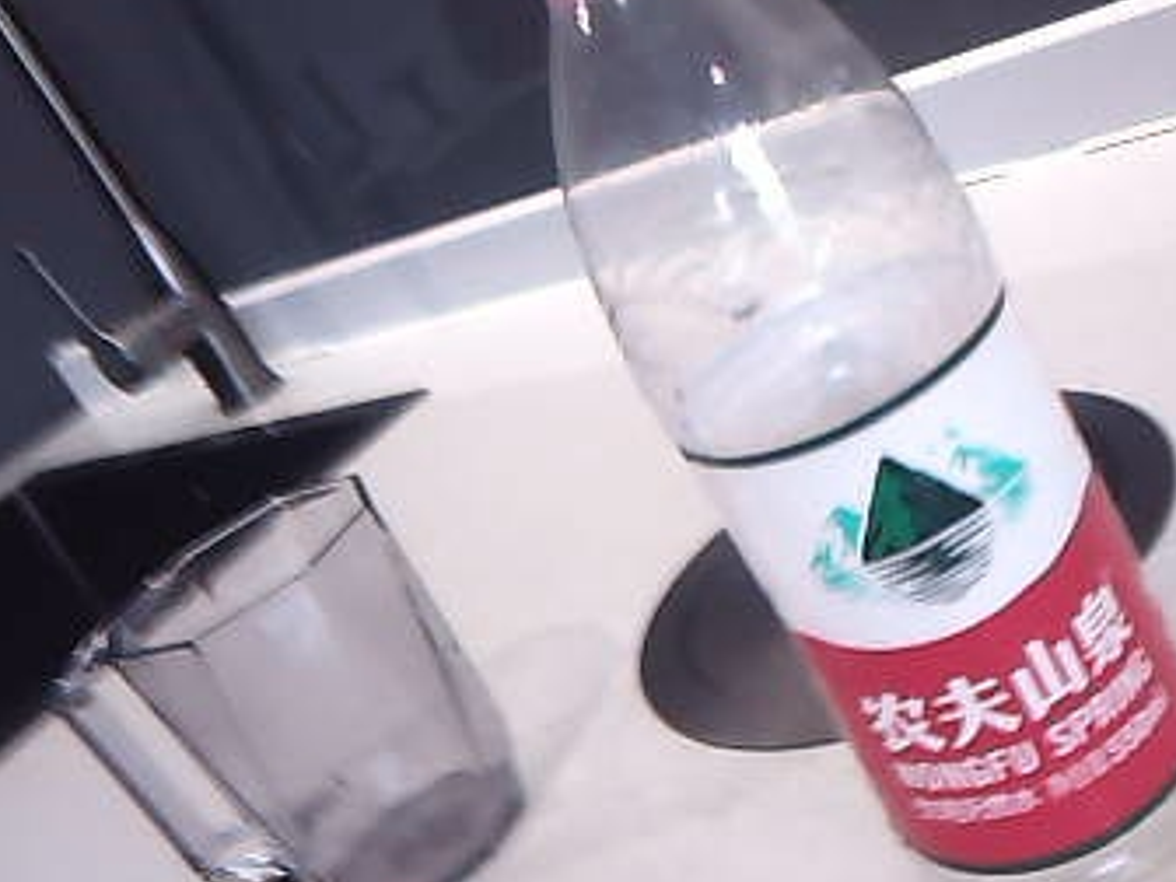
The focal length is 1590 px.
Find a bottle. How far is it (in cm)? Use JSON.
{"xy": [799, 292], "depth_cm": 24.5}
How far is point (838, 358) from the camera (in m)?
0.247
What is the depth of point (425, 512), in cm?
71.0
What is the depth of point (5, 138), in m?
1.160
